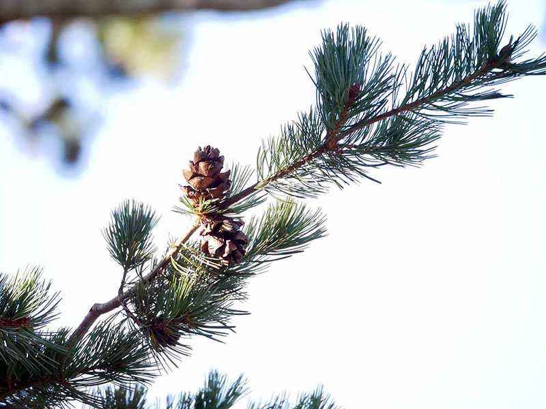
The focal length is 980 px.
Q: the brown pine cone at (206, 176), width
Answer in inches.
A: 2.0 inches
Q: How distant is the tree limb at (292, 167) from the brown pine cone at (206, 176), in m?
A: 0.091 meters
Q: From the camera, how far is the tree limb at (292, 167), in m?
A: 1.029 meters
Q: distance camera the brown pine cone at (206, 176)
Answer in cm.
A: 102.9 centimeters
